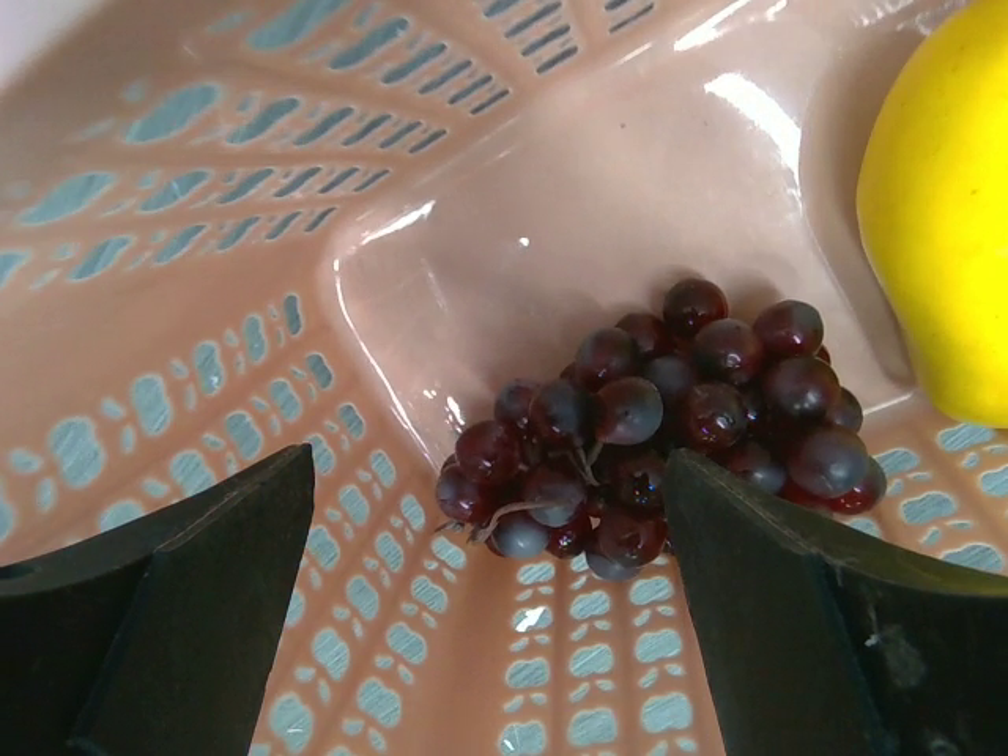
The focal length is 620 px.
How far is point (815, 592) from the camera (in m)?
0.079
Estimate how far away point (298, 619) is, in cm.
18.0
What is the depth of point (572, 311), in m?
0.225
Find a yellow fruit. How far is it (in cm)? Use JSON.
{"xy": [933, 185], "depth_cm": 14.9}
